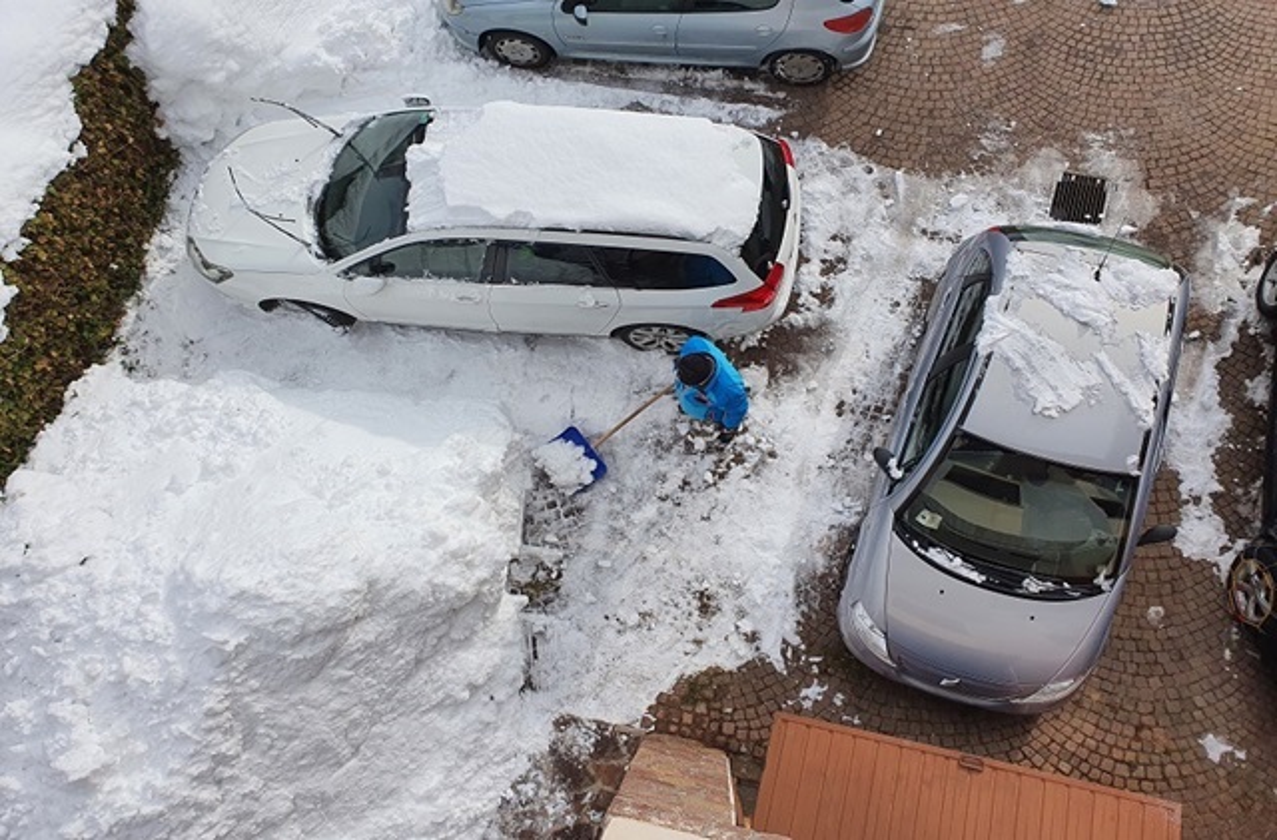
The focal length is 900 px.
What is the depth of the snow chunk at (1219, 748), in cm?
687.1
